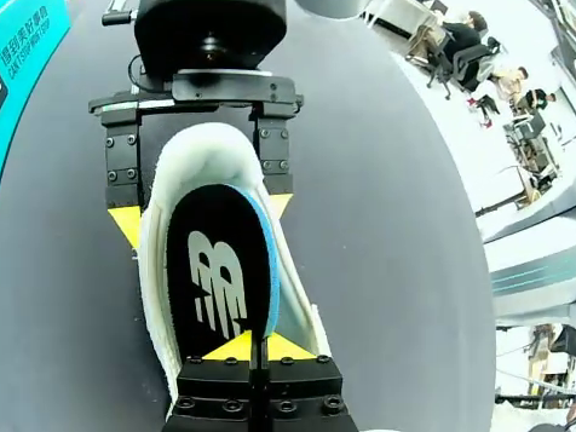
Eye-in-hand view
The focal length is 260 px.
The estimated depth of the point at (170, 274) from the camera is 11.0 cm.
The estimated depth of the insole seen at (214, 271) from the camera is 11.0 cm.
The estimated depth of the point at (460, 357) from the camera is 25.6 cm.
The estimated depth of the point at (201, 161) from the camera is 10.3 cm.
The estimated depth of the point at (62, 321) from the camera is 12.8 cm.
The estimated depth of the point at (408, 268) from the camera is 26.2 cm.
